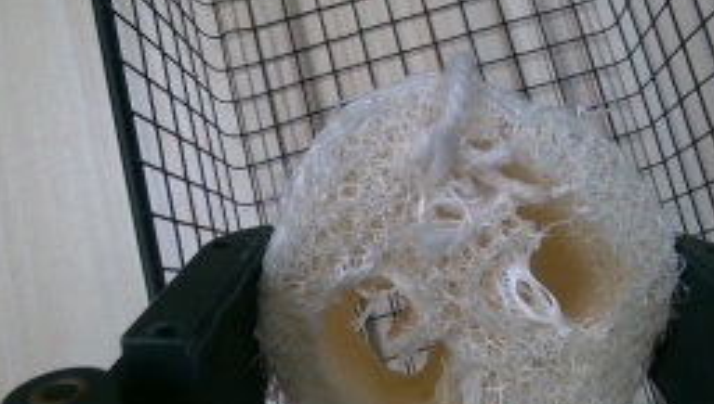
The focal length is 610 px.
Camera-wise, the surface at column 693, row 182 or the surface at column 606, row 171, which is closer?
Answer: The surface at column 606, row 171.
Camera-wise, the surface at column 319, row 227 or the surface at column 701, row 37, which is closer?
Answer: The surface at column 319, row 227.
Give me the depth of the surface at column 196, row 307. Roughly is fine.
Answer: 7 cm.
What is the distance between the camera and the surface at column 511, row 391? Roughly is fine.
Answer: 7 cm.
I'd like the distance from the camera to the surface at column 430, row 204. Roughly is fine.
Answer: 7 cm.
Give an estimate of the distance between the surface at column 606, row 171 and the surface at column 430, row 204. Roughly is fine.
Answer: 2 cm.
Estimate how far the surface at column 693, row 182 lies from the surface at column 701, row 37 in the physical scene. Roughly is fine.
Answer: 5 cm.
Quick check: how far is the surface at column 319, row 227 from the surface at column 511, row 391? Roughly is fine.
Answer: 3 cm.
